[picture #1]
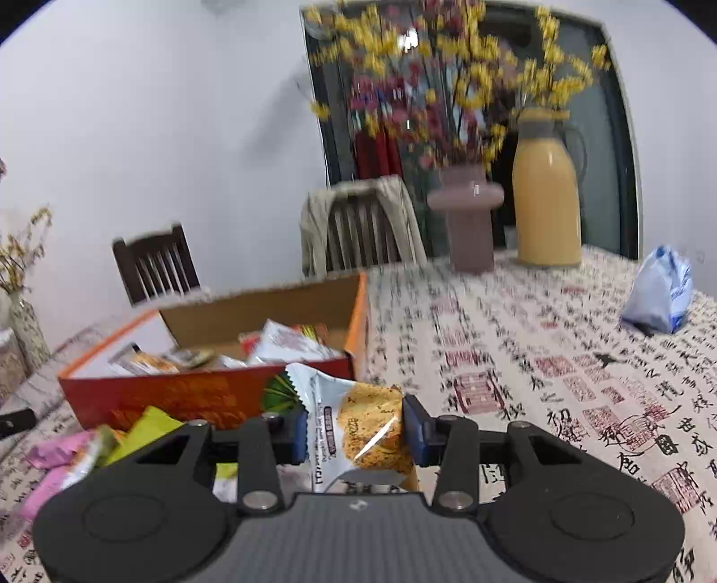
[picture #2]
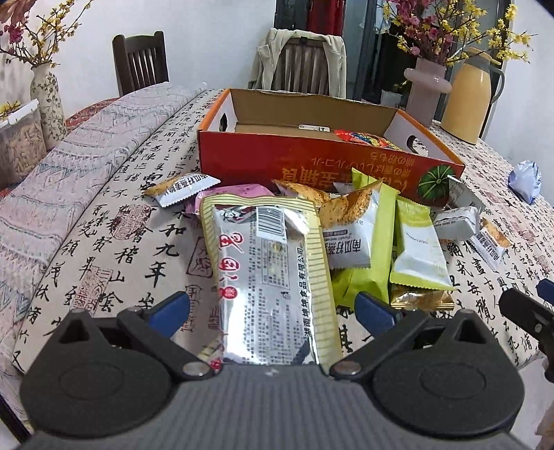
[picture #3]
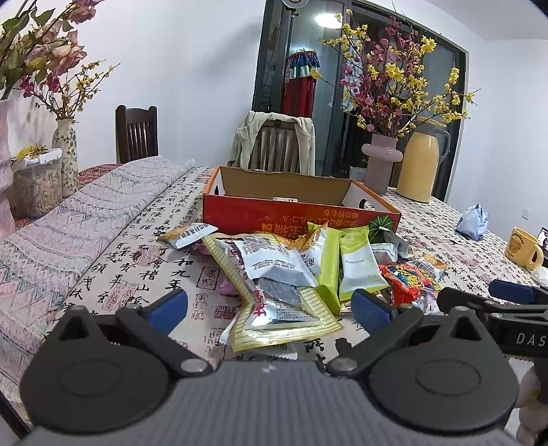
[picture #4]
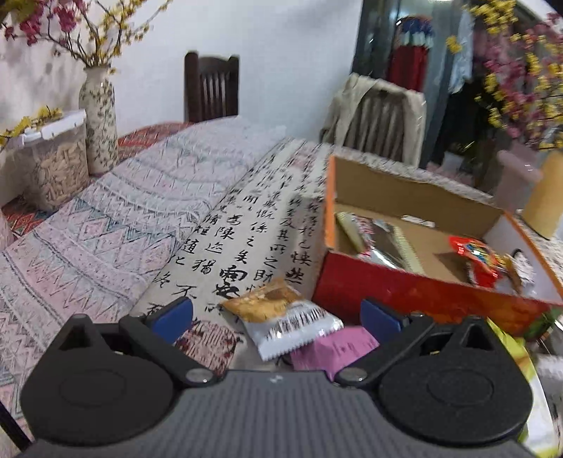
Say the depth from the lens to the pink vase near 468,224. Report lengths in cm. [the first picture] 57.3 centimetres
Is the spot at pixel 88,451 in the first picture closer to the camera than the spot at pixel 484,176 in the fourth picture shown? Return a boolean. true
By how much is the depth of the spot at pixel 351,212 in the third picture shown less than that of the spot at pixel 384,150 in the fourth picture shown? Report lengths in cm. 91.8 centimetres
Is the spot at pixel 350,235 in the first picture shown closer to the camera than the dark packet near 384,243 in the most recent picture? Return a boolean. false
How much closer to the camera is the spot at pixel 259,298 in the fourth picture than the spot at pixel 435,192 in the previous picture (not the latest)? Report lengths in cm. 234.7 centimetres
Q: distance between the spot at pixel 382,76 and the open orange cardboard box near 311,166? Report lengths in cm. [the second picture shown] 340.3 centimetres
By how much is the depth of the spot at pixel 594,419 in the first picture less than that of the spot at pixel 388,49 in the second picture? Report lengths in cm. 219.0 centimetres
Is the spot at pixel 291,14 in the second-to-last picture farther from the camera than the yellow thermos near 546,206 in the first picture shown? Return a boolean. true
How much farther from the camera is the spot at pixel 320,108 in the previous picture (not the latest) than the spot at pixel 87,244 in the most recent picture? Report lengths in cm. 201.3 centimetres
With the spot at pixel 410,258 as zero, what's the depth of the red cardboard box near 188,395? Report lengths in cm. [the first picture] -117.7 centimetres
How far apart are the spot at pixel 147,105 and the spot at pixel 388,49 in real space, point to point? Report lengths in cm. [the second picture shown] 319.7 centimetres
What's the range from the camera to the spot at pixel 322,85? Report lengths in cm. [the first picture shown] 172.5 centimetres
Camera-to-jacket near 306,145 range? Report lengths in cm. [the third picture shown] 156.0 centimetres
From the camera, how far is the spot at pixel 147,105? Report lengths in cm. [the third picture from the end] 50.0 centimetres
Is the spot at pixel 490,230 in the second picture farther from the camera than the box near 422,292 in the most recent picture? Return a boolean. true
